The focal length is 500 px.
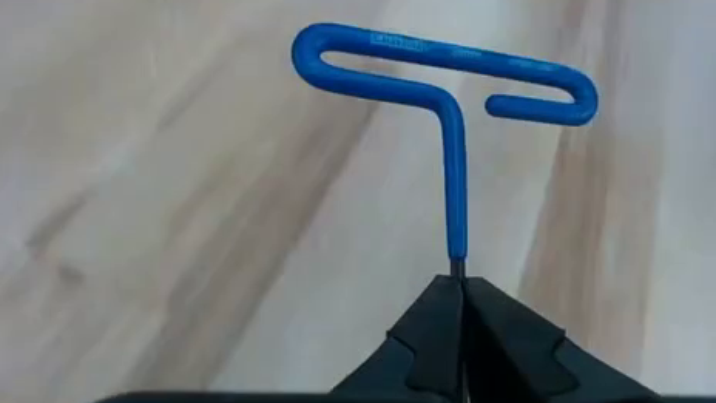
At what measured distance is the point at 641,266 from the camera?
16.7cm

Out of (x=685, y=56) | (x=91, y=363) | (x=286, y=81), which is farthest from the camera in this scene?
(x=685, y=56)

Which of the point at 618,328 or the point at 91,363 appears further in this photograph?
the point at 618,328

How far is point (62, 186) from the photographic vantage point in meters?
0.153

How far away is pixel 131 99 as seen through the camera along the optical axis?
0.172 metres

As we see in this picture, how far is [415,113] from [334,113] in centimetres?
3.1

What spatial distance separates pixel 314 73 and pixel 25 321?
0.313ft

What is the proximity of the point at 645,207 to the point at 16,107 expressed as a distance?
217mm

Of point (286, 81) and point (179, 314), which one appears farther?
point (286, 81)

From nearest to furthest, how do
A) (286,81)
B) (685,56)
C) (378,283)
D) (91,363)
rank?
(91,363), (378,283), (286,81), (685,56)

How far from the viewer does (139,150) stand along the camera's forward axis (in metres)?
0.163

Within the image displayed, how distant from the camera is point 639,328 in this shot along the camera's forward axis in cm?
15.4

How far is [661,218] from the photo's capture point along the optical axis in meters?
0.179

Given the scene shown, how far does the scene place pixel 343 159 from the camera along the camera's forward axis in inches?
6.77

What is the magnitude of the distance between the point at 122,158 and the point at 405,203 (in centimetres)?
8.8

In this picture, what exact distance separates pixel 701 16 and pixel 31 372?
331 millimetres

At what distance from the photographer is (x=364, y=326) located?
143 millimetres

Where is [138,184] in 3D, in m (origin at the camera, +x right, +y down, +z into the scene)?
(-0.065, -0.005, 0.156)

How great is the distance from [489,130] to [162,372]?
0.136 metres

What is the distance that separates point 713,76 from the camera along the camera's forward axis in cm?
23.1

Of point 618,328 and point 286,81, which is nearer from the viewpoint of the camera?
point 618,328

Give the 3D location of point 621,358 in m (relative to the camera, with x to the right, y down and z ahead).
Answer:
(0.083, 0.050, 0.147)

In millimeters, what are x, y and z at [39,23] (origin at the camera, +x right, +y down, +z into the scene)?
(-108, -61, 183)
